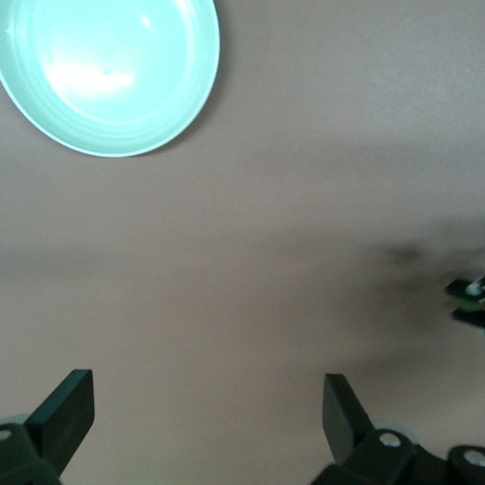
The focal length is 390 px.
In the gripper's frame of reference, is the plate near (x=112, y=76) up or down from the jaws' axis, and how much? Moving 20.4 centimeters up aligns it.
Tell me the sideways offset of the plate relative to the end effector. I'd say 10.4 centimeters left.
Is the plate beyond where the jaws end up after a 10 centimeters advance along their pointing direction? Write 1 for yes and 0 for no. 1
